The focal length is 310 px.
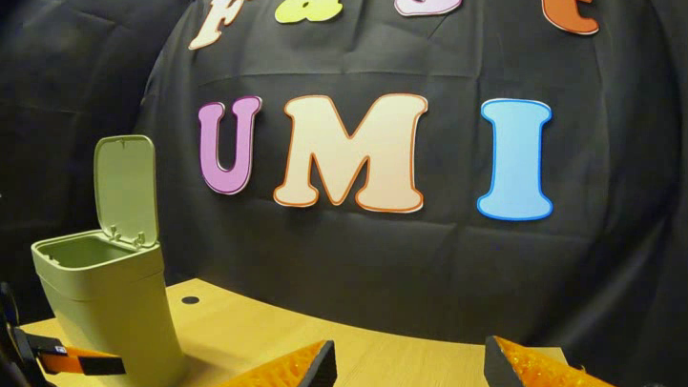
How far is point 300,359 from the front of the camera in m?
0.13

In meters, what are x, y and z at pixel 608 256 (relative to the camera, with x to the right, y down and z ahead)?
(0.608, 0.169, 0.500)

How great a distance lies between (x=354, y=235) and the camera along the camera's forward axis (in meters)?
0.74

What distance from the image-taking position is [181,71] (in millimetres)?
1022

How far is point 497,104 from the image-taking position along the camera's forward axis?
612 millimetres

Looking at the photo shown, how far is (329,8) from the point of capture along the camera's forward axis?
80.6 centimetres

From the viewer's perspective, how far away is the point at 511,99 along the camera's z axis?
0.60 m

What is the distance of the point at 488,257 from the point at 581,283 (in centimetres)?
25.7

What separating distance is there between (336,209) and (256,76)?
0.54 metres

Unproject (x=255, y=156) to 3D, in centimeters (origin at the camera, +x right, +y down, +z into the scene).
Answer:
(-26.2, -12.0, 85.9)

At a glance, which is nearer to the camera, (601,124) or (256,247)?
(601,124)

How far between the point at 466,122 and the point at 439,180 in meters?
0.17

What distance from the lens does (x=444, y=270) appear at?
2.153 ft

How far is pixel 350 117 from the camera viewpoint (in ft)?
2.48

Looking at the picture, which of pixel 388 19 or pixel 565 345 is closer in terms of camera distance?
pixel 565 345

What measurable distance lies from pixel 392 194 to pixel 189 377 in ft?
2.15

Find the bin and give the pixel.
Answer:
(112, 302)

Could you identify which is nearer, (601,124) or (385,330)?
(601,124)
